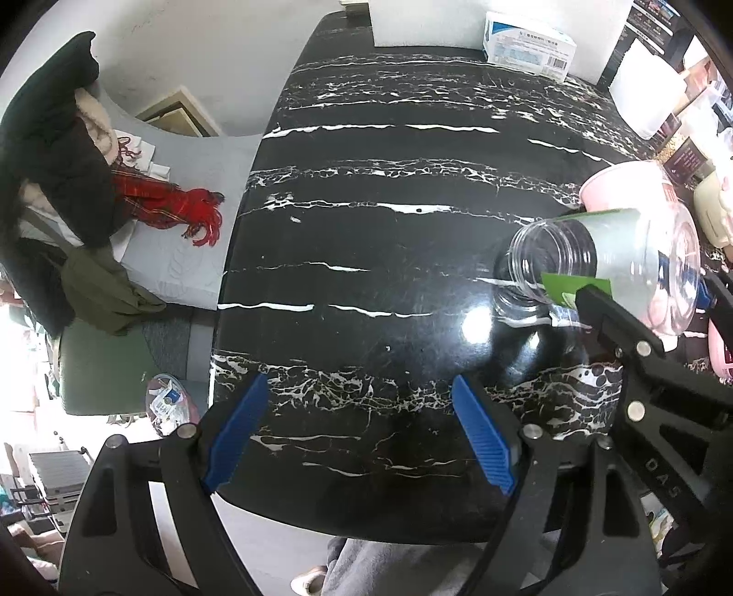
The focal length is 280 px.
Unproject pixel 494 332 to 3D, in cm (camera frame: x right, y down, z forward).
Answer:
(9.7, 2.8, 18.8)

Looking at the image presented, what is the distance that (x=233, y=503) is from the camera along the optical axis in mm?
186

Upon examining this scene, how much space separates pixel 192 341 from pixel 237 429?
1154 mm

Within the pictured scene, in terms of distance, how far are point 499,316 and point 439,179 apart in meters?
0.124

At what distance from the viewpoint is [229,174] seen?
632 millimetres

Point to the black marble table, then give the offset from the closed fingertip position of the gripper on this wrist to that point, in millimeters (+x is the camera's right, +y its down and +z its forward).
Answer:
(390,257), offset (22, -62, 82)

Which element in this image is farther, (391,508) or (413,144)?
(413,144)

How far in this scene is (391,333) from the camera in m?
0.200

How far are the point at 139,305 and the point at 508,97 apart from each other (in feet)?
2.766

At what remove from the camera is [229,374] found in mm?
212

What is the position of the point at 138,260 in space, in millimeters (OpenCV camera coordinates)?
(-551, -82, 531)

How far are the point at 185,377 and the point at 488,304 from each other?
3.868ft

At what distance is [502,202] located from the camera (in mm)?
209

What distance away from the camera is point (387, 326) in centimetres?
20.1

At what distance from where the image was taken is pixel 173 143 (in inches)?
23.16

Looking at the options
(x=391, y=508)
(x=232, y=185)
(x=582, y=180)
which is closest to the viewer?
(x=391, y=508)

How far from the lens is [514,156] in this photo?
217mm

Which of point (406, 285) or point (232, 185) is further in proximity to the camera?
point (232, 185)

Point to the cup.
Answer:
(605, 262)
